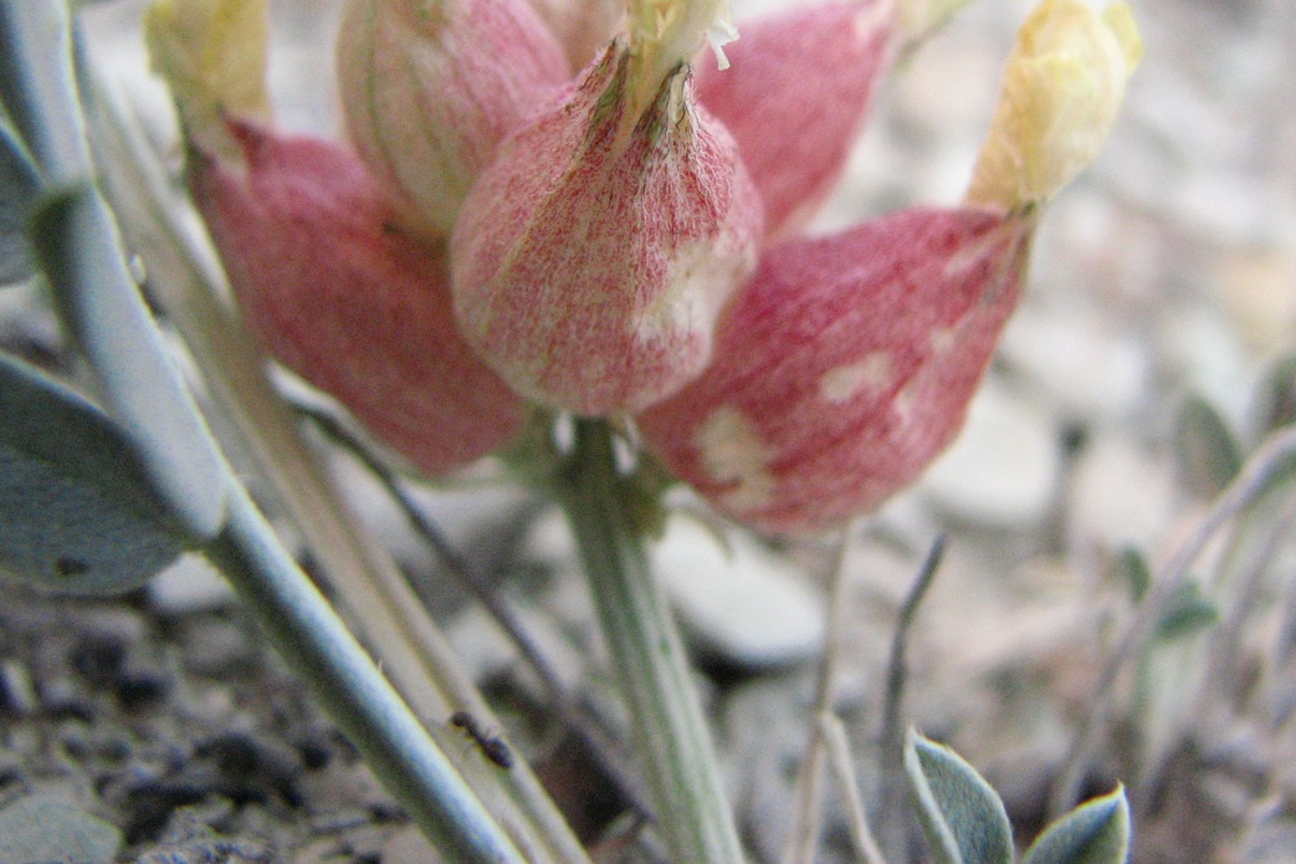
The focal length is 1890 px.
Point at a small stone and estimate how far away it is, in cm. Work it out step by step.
Pixel: (739, 597)
Opposite edges: (661, 541), (816, 654)
Apparent size = √((816 - 661)² + (654 - 541)²) = 192 px
True size ≈ 1.1 cm
Depth = focal length × true size / apparent size = 1890 × 1.1 / 192 = 10.8 cm
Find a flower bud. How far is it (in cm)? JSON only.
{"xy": [623, 182], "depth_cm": 7.1}
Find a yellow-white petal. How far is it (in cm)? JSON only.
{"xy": [220, 27], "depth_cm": 7.9}
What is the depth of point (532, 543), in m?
0.110
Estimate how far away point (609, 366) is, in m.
0.074
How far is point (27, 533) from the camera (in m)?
0.063
